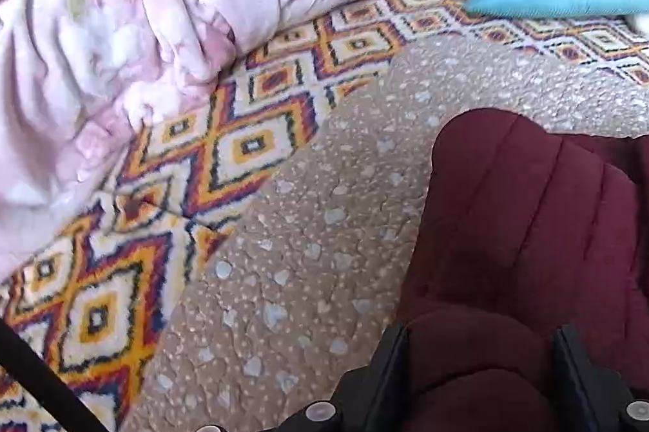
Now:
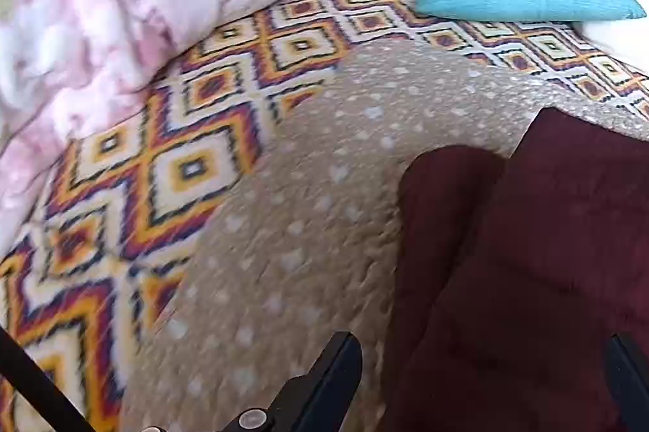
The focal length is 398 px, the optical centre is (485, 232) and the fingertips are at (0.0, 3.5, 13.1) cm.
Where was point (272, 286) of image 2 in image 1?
[312, 237]
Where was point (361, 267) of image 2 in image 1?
[397, 224]
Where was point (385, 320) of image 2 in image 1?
[406, 269]
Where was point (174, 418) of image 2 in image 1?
[207, 344]
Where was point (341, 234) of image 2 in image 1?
[382, 195]
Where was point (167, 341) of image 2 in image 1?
[212, 280]
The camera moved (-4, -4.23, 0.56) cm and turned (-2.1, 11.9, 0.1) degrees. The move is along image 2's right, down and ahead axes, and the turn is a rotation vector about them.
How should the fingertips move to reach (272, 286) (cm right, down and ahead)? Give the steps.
Match in image 1: (312, 237)
Lens distortion: too large to triangulate
Depth by eye ~ 23.9 cm
Right of the camera ~ -14.4 cm
Down from the camera ~ 3.7 cm
From the fingertips = (right, down, depth) - fingertips = (-14.4, 3.7, 23.9) - (0.0, 3.5, 13.1) = (-14.4, 0.2, 10.8) cm
Would the fingertips close on that exact spot? no
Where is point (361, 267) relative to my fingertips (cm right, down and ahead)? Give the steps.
Match in image 1: (397, 224)
Lens distortion: small
With the camera's turn undone = (397, 224) rotated by (2.1, -11.9, -0.1) degrees = (304, 208)
Parallax in y = 208 - 267 = -59 px
Pixels from centre = 208 - 232 = -24 px
Depth = (focal length * move down - pixels from centre * move ahead) / parallax = (398 * (-4.23) - (-24) * 0.56) / (-59) = (-1683.54 - (-13.44)) / (-59) = -1670.1 / (-59) = 28.3 cm
Right of the camera ~ -9.2 cm
Down from the camera ~ 2.6 cm
From the fingertips = (right, down, depth) - fingertips = (-9.2, 2.6, 28.3) - (0.0, 3.5, 13.1) = (-9.2, -0.9, 15.2) cm
Would the fingertips close on that exact spot? no
